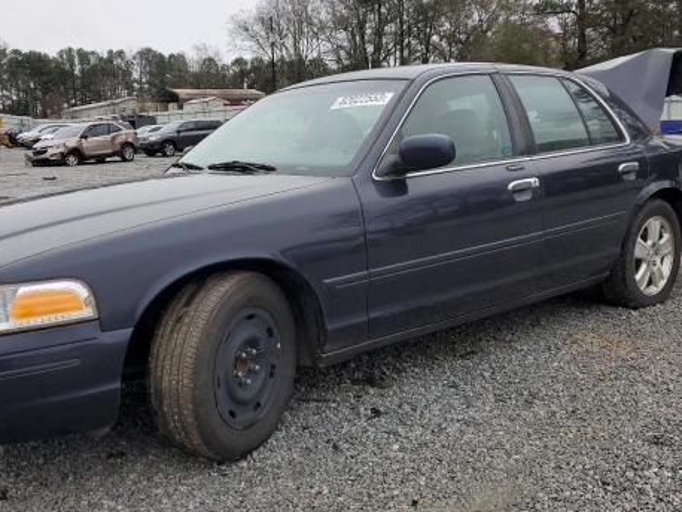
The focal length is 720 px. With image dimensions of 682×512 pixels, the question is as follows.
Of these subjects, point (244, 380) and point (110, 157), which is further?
point (110, 157)

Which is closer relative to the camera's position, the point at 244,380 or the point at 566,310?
the point at 244,380

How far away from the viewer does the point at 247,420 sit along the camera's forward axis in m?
2.73

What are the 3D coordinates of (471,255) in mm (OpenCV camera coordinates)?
(618, -3, 3447)

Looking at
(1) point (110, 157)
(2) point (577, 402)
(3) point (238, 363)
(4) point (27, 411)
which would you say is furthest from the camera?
(1) point (110, 157)

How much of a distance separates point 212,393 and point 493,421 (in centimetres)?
124

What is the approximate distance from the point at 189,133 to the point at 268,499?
28998mm

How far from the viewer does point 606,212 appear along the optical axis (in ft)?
13.8

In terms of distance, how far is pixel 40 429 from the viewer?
2300 mm

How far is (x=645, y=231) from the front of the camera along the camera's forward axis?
15.0 feet

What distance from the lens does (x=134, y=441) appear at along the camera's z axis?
2.91m

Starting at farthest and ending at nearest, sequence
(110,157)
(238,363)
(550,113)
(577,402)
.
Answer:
1. (110,157)
2. (550,113)
3. (577,402)
4. (238,363)

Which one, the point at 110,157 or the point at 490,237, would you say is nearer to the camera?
the point at 490,237

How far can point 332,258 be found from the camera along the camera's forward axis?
2920 mm

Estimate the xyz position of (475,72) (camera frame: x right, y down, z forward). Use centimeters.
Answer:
(72, -98, 388)

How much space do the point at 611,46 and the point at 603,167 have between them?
33402mm

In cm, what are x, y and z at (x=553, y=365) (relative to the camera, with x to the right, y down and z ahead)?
(108, 56, 371)

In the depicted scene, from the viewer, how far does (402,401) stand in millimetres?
3291

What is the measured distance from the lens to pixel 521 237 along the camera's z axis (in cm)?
370

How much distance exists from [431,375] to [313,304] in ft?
3.19

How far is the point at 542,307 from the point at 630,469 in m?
2.15

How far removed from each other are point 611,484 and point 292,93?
101 inches

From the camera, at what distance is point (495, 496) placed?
2.49 meters
